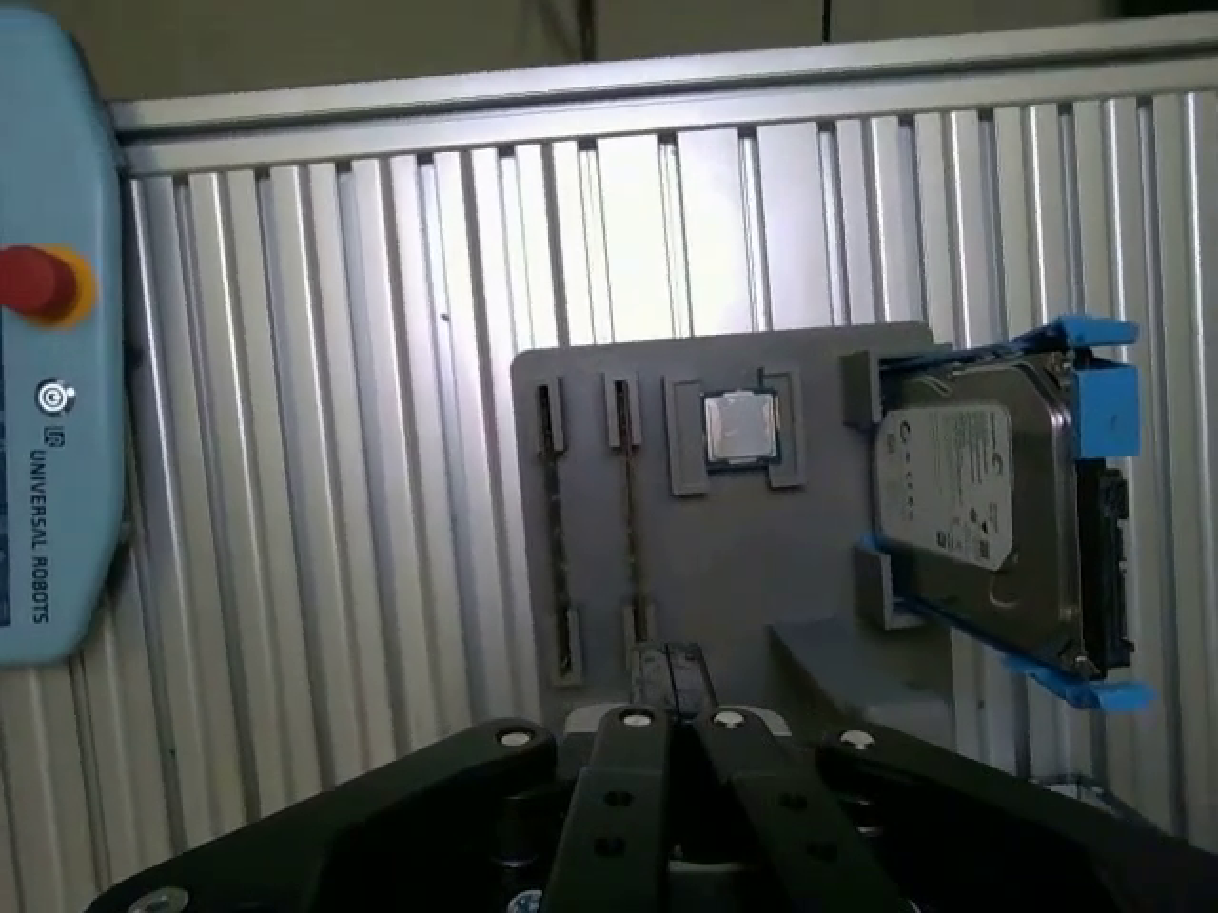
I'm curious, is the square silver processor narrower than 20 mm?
Nope
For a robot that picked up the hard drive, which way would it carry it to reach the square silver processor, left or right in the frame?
Left
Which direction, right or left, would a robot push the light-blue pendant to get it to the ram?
Right
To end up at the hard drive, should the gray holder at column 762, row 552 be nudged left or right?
Right
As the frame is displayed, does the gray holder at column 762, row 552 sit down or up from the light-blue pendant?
Down
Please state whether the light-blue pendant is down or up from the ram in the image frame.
Up
